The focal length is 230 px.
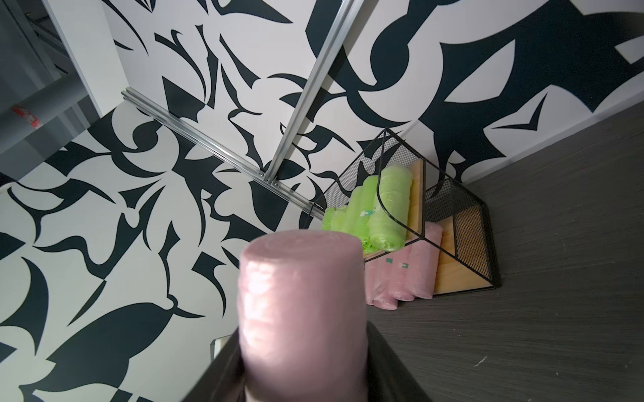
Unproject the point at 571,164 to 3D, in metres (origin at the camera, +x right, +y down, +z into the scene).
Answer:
(0.401, -0.055, 0.346)

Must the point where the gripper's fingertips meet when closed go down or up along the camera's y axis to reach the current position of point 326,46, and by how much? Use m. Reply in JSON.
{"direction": "up", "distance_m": 0.318}

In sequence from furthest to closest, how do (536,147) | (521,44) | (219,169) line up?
(219,169) > (536,147) > (521,44)

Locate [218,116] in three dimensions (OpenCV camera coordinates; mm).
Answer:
(-281, -249, 695)

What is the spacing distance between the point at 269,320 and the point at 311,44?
50.1 cm

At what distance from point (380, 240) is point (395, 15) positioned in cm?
34.2

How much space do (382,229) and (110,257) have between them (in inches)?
27.02

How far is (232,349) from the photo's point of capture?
7.7 cm

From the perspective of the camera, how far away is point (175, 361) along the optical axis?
1.867 ft

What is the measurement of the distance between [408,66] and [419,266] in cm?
35.4

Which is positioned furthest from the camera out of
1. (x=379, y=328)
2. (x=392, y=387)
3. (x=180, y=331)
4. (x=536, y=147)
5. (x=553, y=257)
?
(x=180, y=331)

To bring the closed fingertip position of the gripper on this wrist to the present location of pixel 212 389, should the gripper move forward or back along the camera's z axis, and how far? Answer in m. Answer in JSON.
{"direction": "back", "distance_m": 0.033}

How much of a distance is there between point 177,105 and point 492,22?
31.51 inches

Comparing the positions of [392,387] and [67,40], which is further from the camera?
[67,40]

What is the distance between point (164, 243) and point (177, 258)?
56 mm

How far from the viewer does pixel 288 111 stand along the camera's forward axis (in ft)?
1.918

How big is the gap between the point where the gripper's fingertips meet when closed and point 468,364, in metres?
0.382

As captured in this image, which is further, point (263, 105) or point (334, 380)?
point (263, 105)

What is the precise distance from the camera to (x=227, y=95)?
623 mm

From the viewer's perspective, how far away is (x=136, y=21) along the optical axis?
0.553 meters

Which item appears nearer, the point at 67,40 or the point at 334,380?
the point at 334,380

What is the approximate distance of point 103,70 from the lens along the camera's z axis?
0.741 metres

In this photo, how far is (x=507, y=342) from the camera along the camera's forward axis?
30.9 cm

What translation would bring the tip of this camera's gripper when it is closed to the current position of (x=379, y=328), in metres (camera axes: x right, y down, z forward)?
(0.168, 0.231, 0.448)

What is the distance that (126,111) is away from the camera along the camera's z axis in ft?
2.420

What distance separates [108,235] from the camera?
0.605 metres

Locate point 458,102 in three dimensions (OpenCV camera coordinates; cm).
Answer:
(28.3, -17.9, 42.9)
